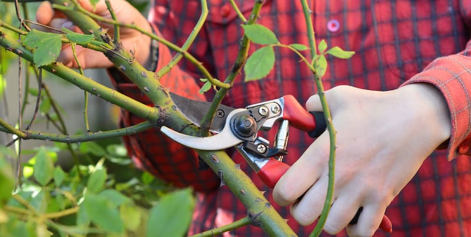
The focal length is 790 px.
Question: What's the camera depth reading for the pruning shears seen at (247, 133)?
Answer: 63.2 cm

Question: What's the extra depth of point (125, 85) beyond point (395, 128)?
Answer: 21.3 cm

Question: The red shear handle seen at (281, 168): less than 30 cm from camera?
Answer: no

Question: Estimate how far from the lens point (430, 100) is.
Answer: 64.0 cm

